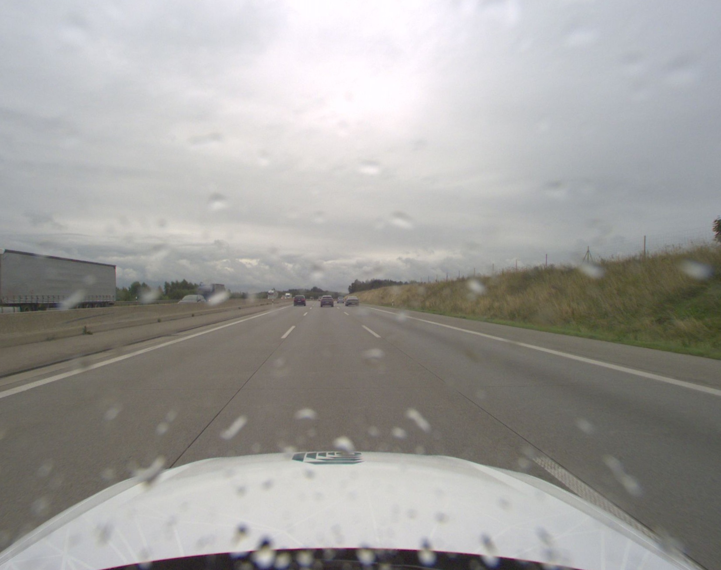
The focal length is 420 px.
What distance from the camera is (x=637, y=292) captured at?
20477 millimetres

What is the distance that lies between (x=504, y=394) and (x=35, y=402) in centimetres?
695

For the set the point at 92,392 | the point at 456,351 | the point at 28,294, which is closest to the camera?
the point at 92,392

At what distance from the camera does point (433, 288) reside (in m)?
59.8

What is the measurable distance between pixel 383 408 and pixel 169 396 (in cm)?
325

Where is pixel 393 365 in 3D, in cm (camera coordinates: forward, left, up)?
(921, -66, -171)

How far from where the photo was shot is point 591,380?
7.72 m

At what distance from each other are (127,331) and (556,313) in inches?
839

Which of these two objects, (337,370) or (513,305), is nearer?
(337,370)

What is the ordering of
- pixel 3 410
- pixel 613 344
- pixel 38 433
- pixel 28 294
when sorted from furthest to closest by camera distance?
1. pixel 28 294
2. pixel 613 344
3. pixel 3 410
4. pixel 38 433

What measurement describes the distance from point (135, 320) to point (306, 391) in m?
14.9

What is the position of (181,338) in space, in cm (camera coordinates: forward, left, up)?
(1481, 662, -195)

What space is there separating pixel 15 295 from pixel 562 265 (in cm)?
3568

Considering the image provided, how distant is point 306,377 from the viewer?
7.73 meters

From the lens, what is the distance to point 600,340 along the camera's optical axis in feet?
46.6

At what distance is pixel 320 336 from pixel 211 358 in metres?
5.95

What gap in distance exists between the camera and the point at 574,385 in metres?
7.21

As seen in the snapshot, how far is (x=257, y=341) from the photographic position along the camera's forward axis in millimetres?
13730

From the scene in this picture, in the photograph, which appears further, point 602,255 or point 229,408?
point 602,255

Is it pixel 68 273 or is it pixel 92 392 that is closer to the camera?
pixel 92 392

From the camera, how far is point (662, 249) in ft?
73.0

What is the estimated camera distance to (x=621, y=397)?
647 cm

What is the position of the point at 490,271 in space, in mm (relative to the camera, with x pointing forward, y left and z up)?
(42898, -12498, 1300)
